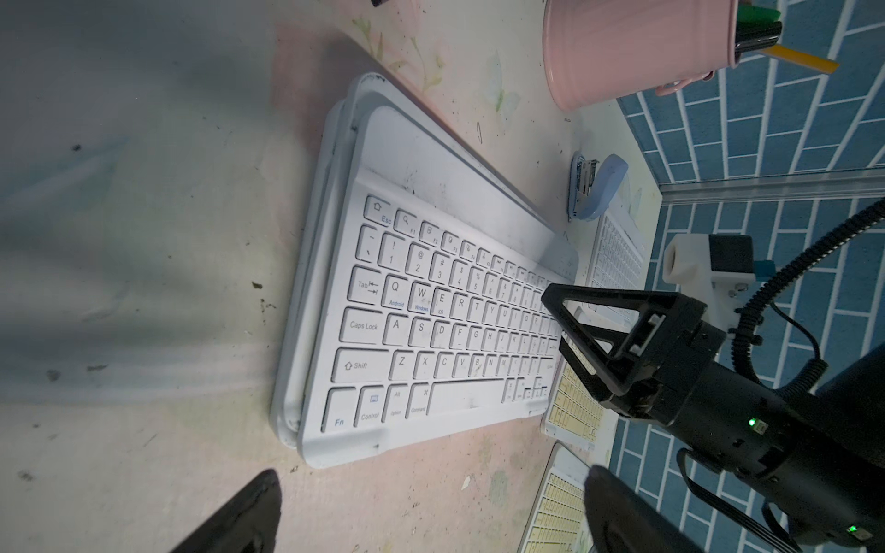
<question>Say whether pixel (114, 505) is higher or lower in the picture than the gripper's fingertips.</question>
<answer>lower</answer>
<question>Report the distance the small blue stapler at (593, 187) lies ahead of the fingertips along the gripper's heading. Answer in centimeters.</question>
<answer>24.7 cm</answer>
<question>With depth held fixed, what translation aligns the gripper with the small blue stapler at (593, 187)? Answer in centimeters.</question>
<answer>right by 15.5 cm; up by 4.0 cm</answer>
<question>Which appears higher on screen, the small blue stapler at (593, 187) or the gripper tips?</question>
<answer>the small blue stapler at (593, 187)</answer>
